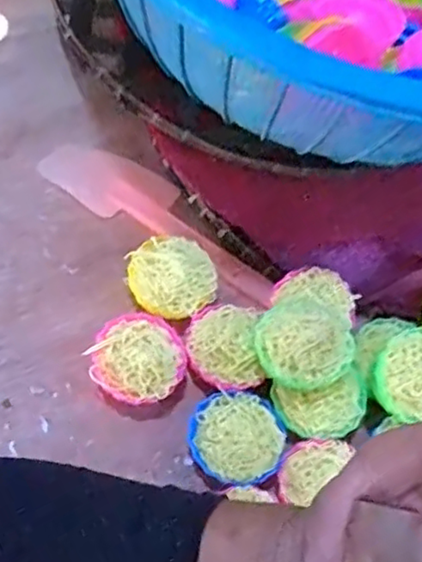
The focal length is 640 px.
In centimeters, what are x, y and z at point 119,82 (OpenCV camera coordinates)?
(-7.3, -15.3, 51.5)

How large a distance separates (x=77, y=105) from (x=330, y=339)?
278 millimetres

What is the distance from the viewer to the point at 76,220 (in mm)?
484

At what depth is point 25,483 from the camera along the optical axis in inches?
12.12

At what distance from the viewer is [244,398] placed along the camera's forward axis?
0.42 m

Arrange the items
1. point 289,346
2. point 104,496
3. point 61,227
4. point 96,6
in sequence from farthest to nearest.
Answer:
point 96,6 > point 61,227 > point 289,346 > point 104,496

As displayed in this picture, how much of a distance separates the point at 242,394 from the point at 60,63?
31.0 centimetres

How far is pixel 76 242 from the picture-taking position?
0.48 meters

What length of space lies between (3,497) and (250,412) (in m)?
0.17

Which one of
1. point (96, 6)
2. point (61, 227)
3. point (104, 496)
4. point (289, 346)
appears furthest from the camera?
point (96, 6)

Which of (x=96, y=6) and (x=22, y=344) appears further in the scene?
(x=96, y=6)

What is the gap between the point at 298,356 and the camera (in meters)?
0.40

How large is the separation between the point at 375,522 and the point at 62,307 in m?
0.27

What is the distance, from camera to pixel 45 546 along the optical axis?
30.3cm

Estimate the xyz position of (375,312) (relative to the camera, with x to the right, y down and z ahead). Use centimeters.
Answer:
(11.6, 2.4, 47.7)

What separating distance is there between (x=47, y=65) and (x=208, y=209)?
0.18 meters

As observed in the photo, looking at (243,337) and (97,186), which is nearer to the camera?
(243,337)

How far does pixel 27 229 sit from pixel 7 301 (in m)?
0.06

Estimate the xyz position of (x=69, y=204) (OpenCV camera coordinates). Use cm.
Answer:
(-10.9, -5.8, 48.8)

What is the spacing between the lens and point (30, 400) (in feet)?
1.36

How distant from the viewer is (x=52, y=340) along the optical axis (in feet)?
1.43

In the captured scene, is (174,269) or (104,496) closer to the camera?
(104,496)

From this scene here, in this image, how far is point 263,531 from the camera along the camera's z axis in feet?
0.92
